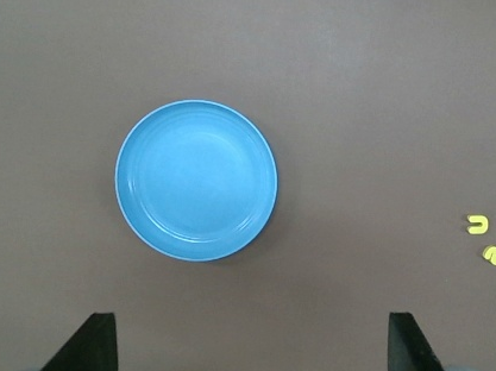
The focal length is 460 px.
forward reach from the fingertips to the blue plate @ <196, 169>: 42 cm
